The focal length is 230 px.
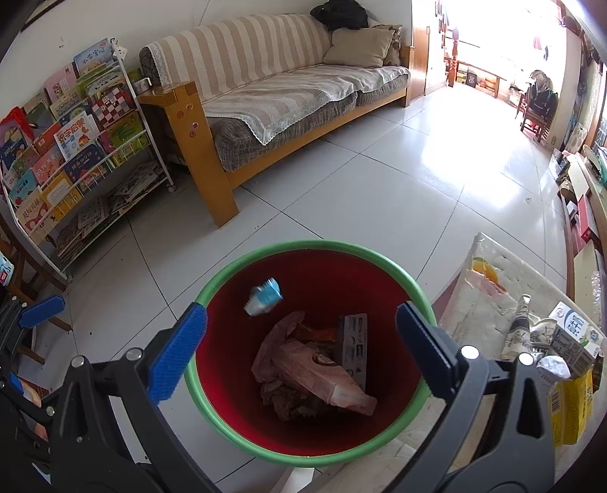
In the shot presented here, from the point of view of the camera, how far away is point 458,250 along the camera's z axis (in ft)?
2.529

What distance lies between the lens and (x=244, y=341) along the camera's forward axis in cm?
30.3

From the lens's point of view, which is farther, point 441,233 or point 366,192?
point 366,192

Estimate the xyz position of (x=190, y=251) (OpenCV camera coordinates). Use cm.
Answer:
(-45.9, 5.6, 88.7)

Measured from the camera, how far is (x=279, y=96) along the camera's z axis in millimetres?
875

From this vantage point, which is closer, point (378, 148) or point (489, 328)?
point (489, 328)

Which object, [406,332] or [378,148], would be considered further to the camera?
[378,148]

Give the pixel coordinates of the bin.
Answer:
[304,448]

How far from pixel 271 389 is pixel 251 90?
126.0cm

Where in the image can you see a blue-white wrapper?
(264,297)

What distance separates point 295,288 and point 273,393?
6.61 inches

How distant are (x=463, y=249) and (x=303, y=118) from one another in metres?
0.860

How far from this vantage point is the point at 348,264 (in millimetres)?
267

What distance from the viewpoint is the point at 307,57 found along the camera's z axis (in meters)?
1.324

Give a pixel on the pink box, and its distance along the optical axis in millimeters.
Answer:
(323, 376), 211 millimeters

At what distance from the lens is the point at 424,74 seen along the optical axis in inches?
68.67

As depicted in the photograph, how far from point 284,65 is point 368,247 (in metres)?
1.314

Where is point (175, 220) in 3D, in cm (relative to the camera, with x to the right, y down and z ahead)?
(-61.4, -8.1, 101.3)

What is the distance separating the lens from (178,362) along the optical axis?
0.074 m

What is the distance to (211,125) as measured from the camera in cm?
74.8
